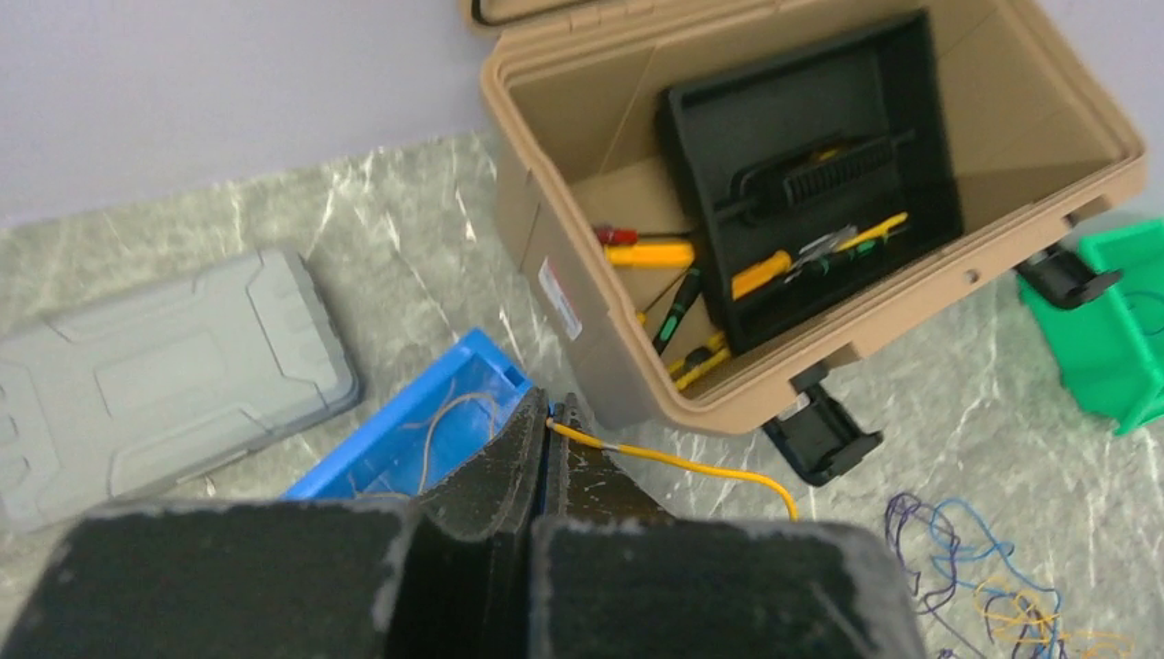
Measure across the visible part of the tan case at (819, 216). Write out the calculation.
Real span ~ 42.8 cm
Edge pixels: (497, 216), (1086, 216)
Span in pixels = 1086 - 497 = 589 px
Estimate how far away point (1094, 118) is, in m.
0.446
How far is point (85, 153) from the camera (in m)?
0.375
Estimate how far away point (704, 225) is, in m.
0.434
